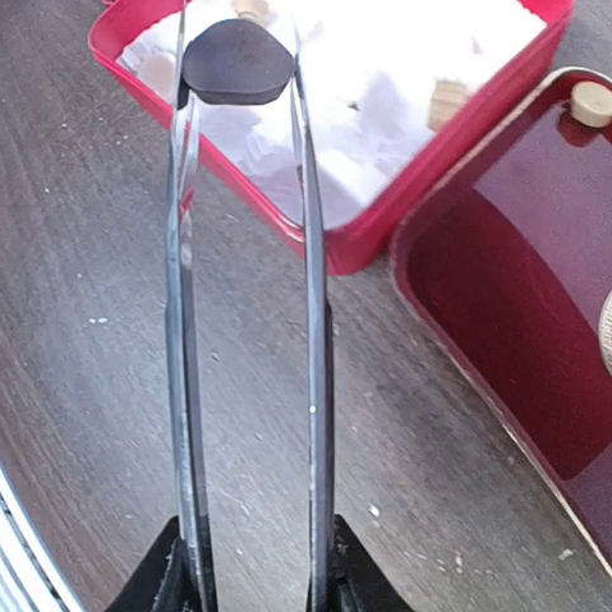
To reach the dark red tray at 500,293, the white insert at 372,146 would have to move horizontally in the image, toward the right.
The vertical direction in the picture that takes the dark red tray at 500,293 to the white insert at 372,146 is up.
